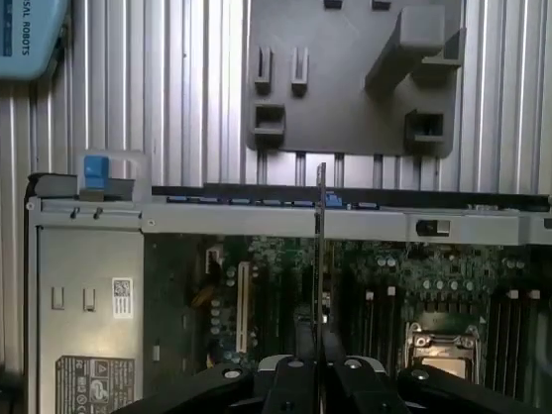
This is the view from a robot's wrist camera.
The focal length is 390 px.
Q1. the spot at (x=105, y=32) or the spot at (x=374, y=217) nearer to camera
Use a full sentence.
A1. Depth-wise, of the spot at (x=105, y=32) and the spot at (x=374, y=217), the nearer is the spot at (x=374, y=217).

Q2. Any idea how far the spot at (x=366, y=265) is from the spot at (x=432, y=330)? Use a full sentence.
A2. In the real scene, the spot at (x=366, y=265) and the spot at (x=432, y=330) are separated by 9.1 cm, point to point.

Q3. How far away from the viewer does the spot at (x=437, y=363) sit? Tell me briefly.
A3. The spot at (x=437, y=363) sits 37.1 cm from the camera.

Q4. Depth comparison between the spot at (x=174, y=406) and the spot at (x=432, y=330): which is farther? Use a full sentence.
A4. Looking at the spot at (x=174, y=406) and the spot at (x=432, y=330), the one further back is the spot at (x=432, y=330).

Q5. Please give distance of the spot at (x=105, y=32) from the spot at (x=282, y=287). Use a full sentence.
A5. The spot at (x=282, y=287) lies at a distance from the spot at (x=105, y=32) of about 31.6 cm.

